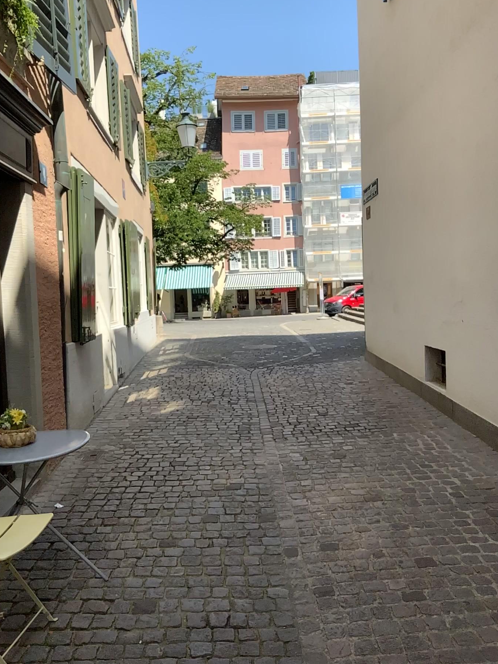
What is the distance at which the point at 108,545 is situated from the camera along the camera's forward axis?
311cm

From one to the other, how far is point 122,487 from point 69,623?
1.49 metres

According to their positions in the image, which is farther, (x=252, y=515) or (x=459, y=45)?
(x=459, y=45)

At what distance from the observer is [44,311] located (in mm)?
4321

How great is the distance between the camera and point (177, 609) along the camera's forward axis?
2.56 meters

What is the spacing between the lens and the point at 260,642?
7.65 ft

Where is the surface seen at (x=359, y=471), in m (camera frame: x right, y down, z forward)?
(0.77, 0.97, 4.11)

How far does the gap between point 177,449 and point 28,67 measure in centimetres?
305

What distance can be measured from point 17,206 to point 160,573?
259cm

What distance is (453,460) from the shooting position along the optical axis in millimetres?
4179

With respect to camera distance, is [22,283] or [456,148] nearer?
[22,283]

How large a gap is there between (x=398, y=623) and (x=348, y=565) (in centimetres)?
49

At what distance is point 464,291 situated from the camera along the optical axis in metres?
4.88

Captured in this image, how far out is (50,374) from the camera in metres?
4.35

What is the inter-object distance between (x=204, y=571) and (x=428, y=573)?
105 centimetres

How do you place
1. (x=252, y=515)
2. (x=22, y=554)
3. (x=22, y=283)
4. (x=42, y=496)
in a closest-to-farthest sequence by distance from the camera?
(x=22, y=554)
(x=252, y=515)
(x=42, y=496)
(x=22, y=283)

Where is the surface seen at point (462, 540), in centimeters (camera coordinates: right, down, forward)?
(109, 106, 303)

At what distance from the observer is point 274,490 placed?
3.87 meters

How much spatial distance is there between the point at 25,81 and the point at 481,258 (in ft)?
11.8

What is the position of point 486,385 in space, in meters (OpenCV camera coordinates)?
(1.84, 0.41, 4.56)

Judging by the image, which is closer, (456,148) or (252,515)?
(252,515)

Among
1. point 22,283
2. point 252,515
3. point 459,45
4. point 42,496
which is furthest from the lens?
point 459,45

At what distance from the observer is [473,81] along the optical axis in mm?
4455
